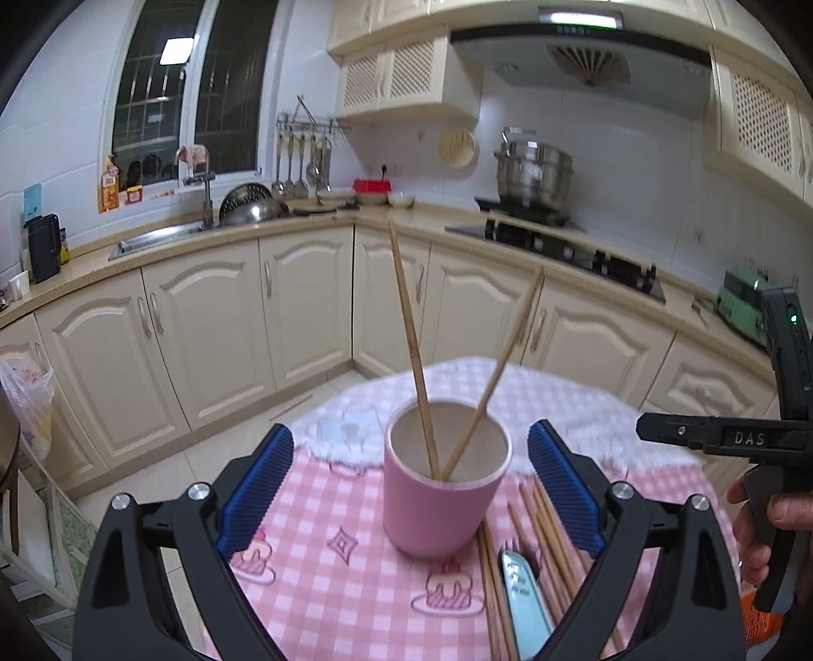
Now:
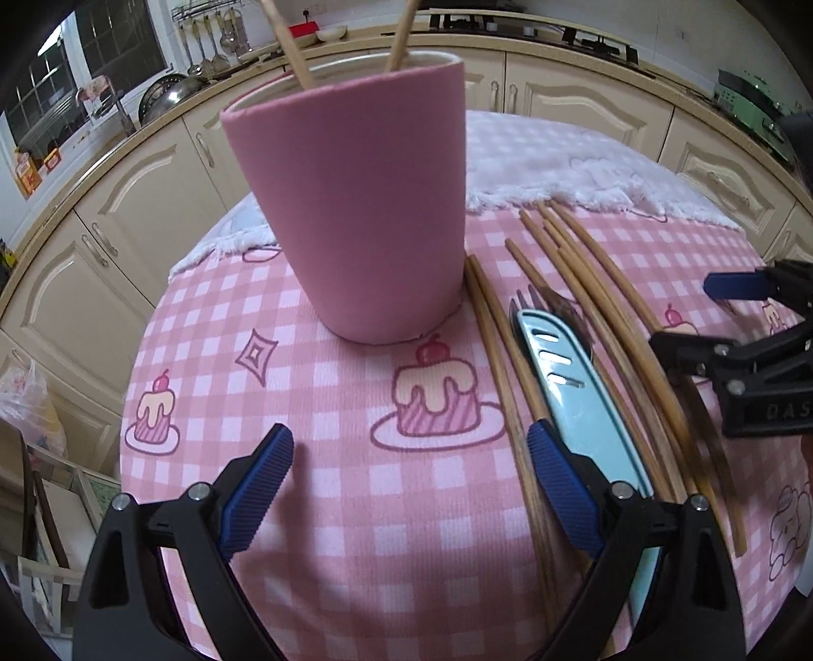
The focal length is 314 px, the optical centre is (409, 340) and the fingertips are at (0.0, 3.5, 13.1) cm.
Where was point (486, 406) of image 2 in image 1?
[474, 597]
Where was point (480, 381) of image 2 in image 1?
[474, 585]
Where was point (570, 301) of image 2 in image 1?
[535, 547]
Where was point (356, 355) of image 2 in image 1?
[407, 561]
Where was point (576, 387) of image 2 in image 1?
[524, 593]
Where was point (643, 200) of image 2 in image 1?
[611, 464]
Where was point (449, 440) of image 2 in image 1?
[452, 611]
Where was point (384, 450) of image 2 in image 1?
[417, 612]
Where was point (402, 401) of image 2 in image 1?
[430, 590]
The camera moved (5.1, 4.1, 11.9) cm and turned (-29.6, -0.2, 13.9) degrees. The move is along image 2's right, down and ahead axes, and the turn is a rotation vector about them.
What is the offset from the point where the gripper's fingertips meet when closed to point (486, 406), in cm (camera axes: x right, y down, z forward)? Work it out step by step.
Match in image 1: (474, 597)
Lens distortion: too large to triangulate
Depth ≈ 12.3 cm
Right of the camera = (x - centre x) · depth / focal length = (486 - 409) · 12.3 / 314 = 3.0 cm
Down from the camera = (y - centre y) · depth / focal length = (406 - 340) · 12.3 / 314 = 2.6 cm
Offset = (right, down, depth) - fingertips = (3.0, 2.6, 12.3) - (0.0, 3.5, 13.1) = (3.0, -0.9, -0.8) cm
Is that point where the fingertips would close? maybe
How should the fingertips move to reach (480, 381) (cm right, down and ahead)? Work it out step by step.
Match in image 1: (474, 585)
Lens distortion: too large to triangulate
Depth ≈ 12.9 cm
Right of the camera = (x - centre x) · depth / focal length = (480 - 409) · 12.9 / 314 = 2.9 cm
Down from the camera = (y - centre y) · depth / focal length = (381 - 340) · 12.9 / 314 = 1.7 cm
Offset = (right, down, depth) - fingertips = (2.9, 1.7, 12.9) - (0.0, 3.5, 13.1) = (2.9, -1.8, -0.2) cm
Is that point where the fingertips would close? maybe
